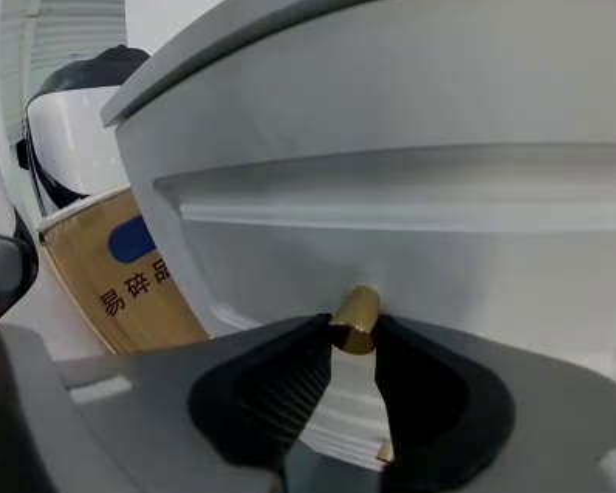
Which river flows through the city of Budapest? The Danube flows through Budapest.
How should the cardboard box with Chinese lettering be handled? Gently, as it is marked fragile
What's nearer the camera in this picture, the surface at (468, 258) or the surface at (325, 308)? the surface at (468, 258)
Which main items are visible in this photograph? Gripper, pale drawer front, gold-coloured knob, cardboard box
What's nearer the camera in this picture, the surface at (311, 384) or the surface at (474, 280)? the surface at (474, 280)
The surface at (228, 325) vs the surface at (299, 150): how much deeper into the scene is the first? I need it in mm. ~123 mm
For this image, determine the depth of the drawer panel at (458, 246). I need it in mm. ~65 mm
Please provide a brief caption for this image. Black gripper jaws at a gold-coloured knob
